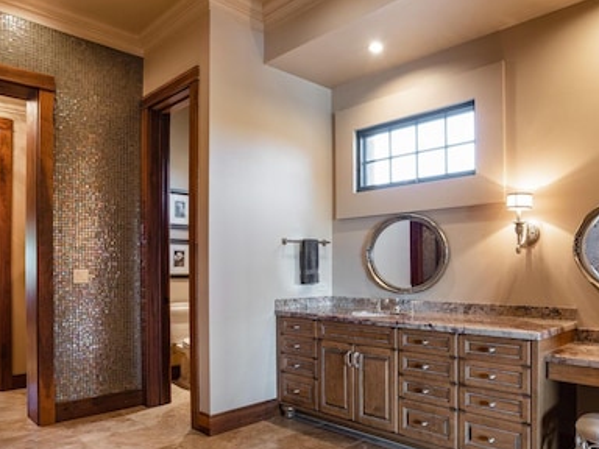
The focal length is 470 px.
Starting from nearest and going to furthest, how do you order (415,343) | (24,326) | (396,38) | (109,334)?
(415,343), (396,38), (109,334), (24,326)

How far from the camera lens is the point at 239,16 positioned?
394 centimetres

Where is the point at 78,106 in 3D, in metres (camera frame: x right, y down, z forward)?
(-1.85, -0.98, 4.26)

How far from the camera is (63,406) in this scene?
394 cm

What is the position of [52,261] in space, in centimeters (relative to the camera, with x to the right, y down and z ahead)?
(-199, 31, 401)

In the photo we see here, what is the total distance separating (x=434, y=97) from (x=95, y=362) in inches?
142

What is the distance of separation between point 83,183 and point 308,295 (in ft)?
7.08

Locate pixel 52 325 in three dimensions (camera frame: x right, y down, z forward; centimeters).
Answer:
(-198, 82, 395)

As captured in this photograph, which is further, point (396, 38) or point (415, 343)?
point (396, 38)

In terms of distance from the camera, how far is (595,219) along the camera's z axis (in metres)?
2.90

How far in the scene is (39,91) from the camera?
160 inches

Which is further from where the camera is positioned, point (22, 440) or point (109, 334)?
point (109, 334)

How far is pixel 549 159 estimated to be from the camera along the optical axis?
124 inches

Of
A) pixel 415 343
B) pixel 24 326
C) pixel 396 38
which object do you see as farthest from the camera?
pixel 24 326

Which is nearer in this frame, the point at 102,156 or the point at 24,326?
the point at 102,156

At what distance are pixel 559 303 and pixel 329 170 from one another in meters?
2.36

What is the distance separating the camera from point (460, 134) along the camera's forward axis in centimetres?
365

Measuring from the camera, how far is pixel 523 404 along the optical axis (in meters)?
2.48

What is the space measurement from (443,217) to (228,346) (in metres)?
1.98

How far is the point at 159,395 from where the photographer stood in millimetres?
4332

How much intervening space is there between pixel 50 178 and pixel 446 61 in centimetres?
331

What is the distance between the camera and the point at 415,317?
3.36 m

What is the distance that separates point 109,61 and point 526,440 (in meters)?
4.41
